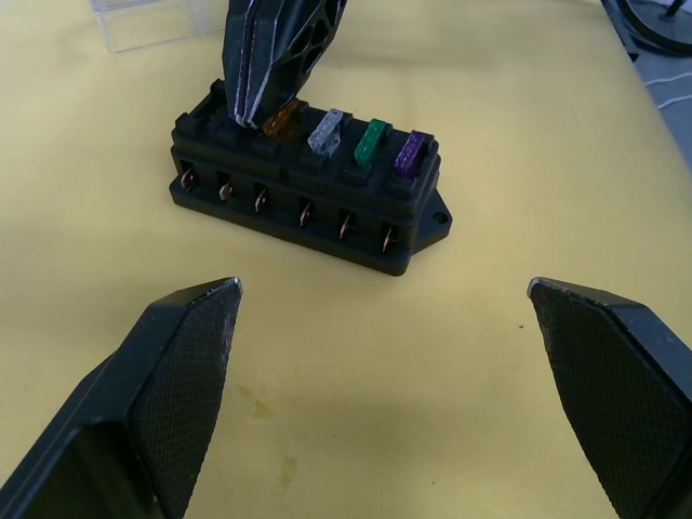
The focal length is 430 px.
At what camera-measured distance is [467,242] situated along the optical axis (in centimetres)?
17.2

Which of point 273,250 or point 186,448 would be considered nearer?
point 186,448

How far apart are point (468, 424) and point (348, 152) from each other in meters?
0.10

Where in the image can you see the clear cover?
[146, 24]

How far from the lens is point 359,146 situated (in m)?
0.14

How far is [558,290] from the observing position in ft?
0.29

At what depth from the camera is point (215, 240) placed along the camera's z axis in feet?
0.56

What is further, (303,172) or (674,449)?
(303,172)

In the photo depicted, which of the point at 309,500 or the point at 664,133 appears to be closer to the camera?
the point at 309,500

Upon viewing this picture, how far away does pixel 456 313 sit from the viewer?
0.15 meters

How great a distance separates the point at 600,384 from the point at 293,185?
11.1 centimetres

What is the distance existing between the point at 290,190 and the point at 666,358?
0.388 ft

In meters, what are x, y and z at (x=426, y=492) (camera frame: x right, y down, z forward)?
(0.023, 0.067, 0.116)

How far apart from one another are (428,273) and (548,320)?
2.84 inches

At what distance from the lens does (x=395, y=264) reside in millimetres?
151

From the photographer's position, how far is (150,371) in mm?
60

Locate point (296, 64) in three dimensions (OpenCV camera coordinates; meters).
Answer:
(-0.016, -0.064, 0.143)

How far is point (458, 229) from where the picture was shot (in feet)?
0.58
